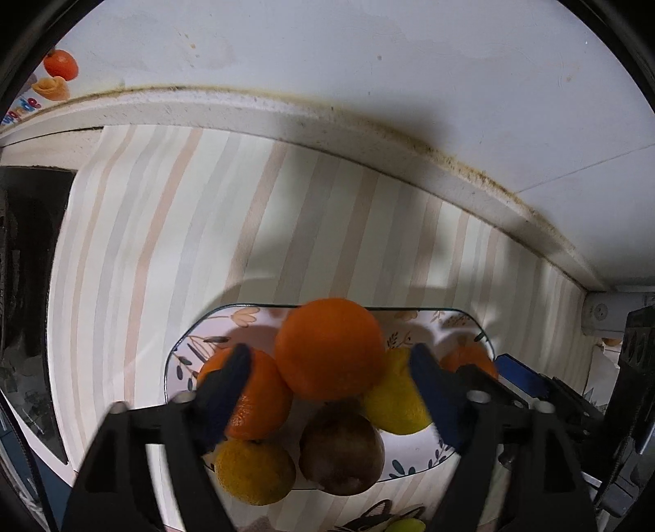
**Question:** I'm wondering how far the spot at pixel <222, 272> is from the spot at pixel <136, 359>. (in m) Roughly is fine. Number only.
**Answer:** 0.11

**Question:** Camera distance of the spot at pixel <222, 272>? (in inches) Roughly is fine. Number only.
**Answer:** 7

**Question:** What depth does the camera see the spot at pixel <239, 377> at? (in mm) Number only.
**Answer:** 90

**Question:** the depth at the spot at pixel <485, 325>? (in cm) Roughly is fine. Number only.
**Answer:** 21

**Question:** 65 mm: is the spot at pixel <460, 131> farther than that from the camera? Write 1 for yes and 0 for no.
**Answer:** 1

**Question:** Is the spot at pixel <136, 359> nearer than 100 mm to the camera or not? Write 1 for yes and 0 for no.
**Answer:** 0

